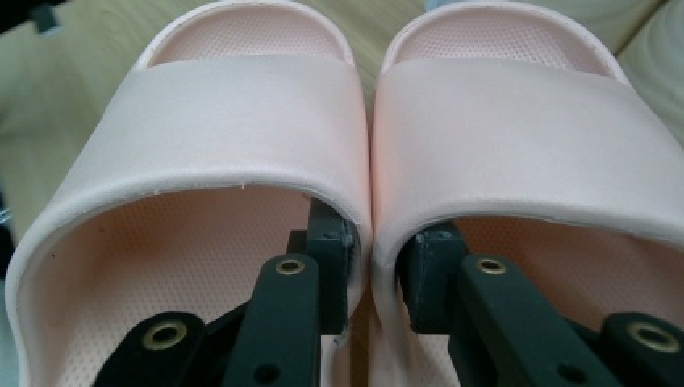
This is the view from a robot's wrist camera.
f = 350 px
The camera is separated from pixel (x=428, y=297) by 7.7 centimeters.
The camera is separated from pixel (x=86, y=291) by 11.1 centimeters.
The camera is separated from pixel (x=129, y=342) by 5.4 centimeters.
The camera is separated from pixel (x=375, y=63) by 25.2 centimeters.
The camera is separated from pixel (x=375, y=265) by 9.1 centimeters.
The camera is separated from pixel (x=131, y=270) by 13.2 centimeters.
